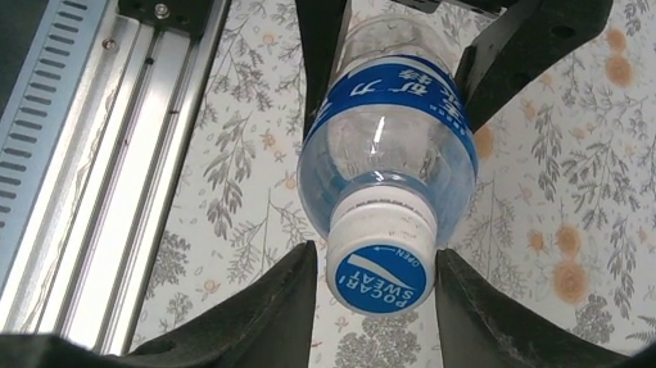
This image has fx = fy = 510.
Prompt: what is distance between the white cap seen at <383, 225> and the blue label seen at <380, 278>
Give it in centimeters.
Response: 1.4

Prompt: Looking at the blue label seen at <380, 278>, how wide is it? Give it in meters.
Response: 0.024

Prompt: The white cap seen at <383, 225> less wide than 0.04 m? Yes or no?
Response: yes

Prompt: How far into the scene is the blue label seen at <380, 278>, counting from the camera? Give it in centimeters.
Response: 13.3

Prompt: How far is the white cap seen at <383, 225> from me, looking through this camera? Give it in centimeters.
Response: 13.1

